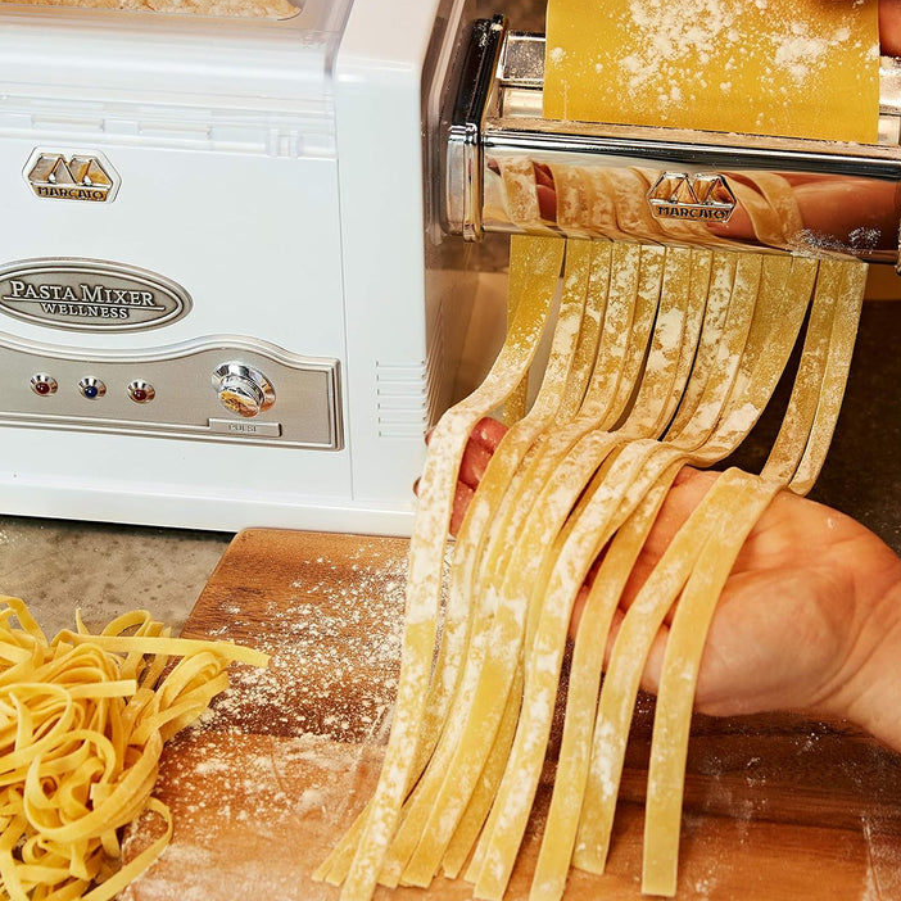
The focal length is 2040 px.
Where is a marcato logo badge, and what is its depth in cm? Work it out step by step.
Position in the image: (72, 176)
Endpoints: (25, 171), (120, 182)
Size in pixels = √((120 − 25)² + (182 − 171)²) = 96 px
Physical size ≈ 4.0 cm
Depth = focal length × physical size ÷ size in pixels = 2040 × 4.0 ÷ 96 = 85.0 cm
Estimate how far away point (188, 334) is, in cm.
90.5
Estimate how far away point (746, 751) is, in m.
0.86
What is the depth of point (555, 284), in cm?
96.7
